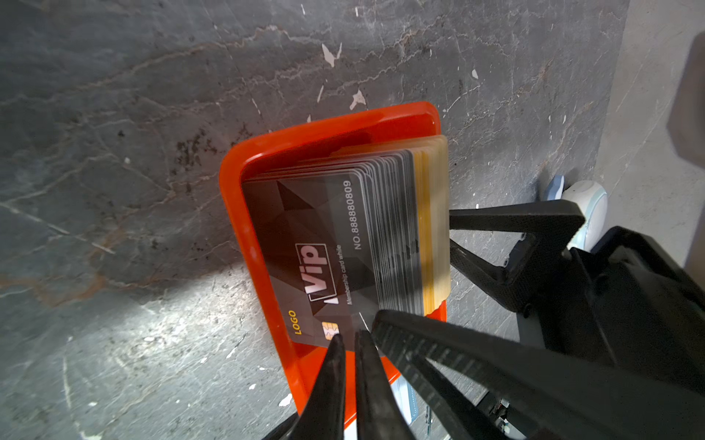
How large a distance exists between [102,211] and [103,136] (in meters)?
0.024

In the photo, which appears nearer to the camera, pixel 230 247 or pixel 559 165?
pixel 230 247

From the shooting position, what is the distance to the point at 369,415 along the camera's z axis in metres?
0.063

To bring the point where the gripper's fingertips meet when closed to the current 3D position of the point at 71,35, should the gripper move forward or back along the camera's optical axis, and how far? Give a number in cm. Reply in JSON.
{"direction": "back", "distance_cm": 2.0}

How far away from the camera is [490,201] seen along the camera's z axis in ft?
0.786

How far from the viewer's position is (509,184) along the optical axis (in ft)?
0.838

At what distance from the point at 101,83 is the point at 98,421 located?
0.119 meters

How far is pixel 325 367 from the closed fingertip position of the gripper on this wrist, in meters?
0.019

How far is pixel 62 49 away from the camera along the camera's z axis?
73 mm

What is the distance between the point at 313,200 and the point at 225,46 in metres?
0.065

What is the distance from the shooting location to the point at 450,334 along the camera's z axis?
7.5 centimetres

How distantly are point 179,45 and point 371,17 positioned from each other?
0.091m

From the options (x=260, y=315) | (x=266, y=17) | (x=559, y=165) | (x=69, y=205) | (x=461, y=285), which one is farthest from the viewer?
(x=559, y=165)

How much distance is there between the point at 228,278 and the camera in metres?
0.114

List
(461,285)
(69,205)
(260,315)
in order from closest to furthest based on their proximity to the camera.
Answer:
(69,205), (260,315), (461,285)

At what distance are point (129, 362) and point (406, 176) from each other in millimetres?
132

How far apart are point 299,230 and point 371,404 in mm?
62

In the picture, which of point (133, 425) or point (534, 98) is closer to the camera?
point (133, 425)

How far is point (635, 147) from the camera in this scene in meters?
0.419

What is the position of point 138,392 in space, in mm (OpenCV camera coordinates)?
(-89, 72, 103)

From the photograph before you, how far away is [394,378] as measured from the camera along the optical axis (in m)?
0.187

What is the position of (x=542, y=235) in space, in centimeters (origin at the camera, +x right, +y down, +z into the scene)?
(9.7, 1.3, 12.5)

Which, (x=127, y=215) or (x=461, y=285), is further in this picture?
(x=461, y=285)

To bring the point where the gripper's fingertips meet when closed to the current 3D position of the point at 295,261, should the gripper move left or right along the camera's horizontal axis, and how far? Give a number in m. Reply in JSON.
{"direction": "left", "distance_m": 0.025}

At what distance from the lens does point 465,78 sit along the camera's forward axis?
0.594ft

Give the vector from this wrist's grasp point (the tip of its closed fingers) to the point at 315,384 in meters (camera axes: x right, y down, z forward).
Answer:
(-0.010, -0.003, -0.023)

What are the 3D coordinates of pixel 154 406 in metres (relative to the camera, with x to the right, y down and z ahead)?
(-0.086, 0.081, 0.108)
